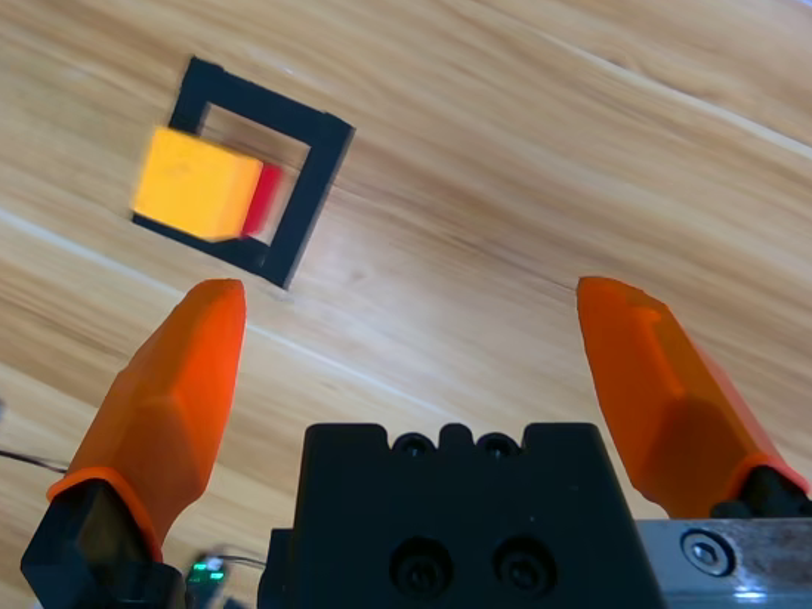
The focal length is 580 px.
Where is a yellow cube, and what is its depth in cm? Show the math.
Location: (198, 185)
Opposite edges: (144, 170), (249, 205)
Apparent span = √((249 - 144)² + (205 - 170)²) = 111 px
True span ≈ 5.1 cm
Distance from the camera = focal length × true span / apparent span = 580 × 5.1 / 111 = 26.6 cm
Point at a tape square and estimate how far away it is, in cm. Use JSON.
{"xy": [315, 181], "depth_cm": 33.2}
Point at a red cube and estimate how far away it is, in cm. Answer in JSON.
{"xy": [265, 200], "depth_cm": 31.8}
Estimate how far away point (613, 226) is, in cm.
32.3
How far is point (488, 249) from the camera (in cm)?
33.0
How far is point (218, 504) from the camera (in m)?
0.361
